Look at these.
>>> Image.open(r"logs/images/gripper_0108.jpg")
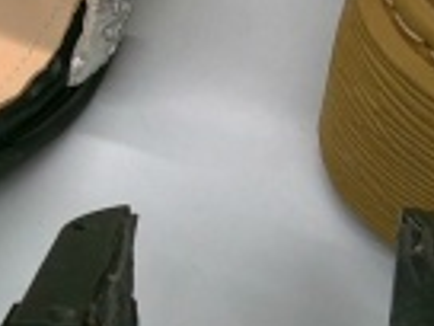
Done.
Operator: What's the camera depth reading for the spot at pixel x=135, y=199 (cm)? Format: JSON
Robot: {"result_cm": 15.5}
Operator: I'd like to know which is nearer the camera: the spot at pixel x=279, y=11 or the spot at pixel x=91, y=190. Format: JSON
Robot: {"result": "spot at pixel x=91, y=190"}
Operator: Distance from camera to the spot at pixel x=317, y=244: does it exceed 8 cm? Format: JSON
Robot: {"result": true}
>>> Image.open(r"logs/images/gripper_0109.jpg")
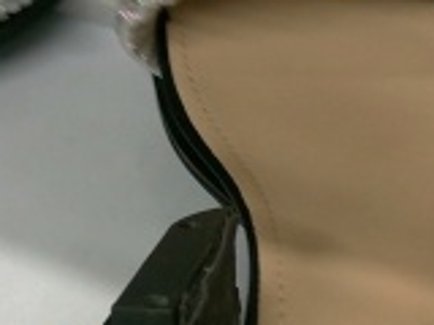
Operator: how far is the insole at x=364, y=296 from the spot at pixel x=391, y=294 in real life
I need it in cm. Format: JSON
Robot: {"result_cm": 0.5}
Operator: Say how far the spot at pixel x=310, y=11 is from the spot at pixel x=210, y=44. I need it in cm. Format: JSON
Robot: {"result_cm": 2.7}
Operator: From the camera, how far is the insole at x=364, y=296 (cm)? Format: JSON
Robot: {"result_cm": 10.4}
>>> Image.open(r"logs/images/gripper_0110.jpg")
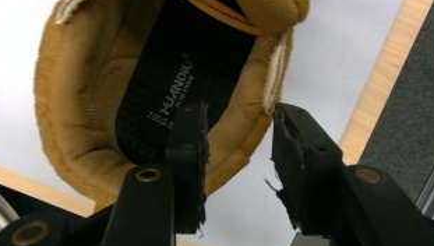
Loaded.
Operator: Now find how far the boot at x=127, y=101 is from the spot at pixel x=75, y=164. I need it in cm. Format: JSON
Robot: {"result_cm": 9.3}
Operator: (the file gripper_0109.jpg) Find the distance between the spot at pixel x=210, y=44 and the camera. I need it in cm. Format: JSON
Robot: {"result_cm": 15.5}
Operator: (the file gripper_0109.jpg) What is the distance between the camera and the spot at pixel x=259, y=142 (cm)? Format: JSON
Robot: {"result_cm": 13.9}
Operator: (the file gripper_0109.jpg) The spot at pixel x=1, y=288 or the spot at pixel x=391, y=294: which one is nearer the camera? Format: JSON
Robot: {"result": "spot at pixel x=391, y=294"}
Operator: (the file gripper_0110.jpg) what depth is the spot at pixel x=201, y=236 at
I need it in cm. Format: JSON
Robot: {"result_cm": 28.5}
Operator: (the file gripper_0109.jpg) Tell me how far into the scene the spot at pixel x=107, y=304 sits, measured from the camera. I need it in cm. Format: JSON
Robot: {"result_cm": 15.9}
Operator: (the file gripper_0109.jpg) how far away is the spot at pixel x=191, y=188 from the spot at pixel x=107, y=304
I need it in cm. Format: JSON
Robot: {"result_cm": 3.8}
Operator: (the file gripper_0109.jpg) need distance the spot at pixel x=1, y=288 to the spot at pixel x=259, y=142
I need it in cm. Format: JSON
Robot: {"result_cm": 8.2}
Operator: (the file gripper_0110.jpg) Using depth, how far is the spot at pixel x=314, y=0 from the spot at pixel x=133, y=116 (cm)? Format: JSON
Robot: {"result_cm": 17.7}
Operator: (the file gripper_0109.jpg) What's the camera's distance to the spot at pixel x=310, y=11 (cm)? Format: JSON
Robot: {"result_cm": 15.1}
